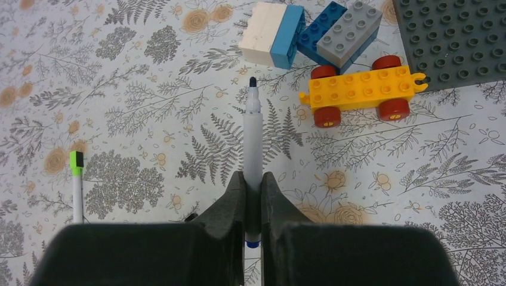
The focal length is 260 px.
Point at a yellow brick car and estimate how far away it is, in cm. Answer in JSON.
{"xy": [382, 89], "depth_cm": 24.3}
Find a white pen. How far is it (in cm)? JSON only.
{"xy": [253, 120], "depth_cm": 11.8}
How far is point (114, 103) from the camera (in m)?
0.37
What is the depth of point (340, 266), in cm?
3.1
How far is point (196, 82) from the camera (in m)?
0.34
